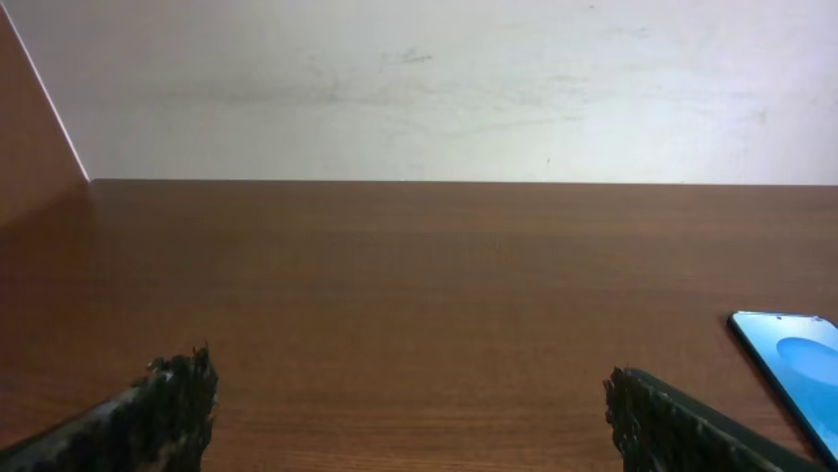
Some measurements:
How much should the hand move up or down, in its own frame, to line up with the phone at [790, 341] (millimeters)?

143 down

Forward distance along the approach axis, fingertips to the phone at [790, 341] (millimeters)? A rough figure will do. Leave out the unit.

186

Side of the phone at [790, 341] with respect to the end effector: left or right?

right

